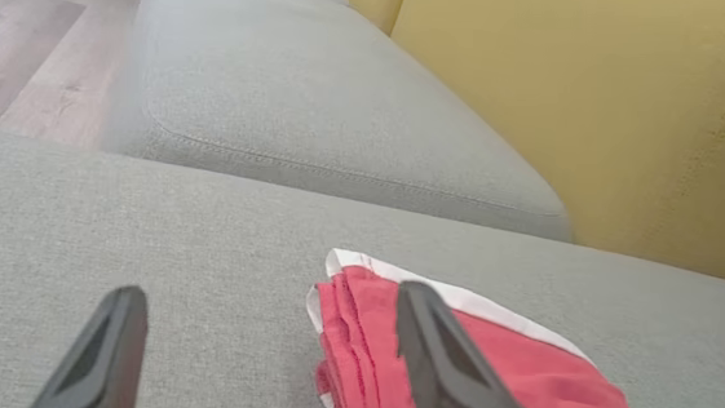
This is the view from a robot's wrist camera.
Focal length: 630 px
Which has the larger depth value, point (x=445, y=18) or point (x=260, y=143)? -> point (x=445, y=18)
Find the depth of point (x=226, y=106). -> around 69.3 centimeters
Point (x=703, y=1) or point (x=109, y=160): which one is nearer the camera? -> point (x=109, y=160)
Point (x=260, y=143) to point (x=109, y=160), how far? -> around 22.8 centimeters
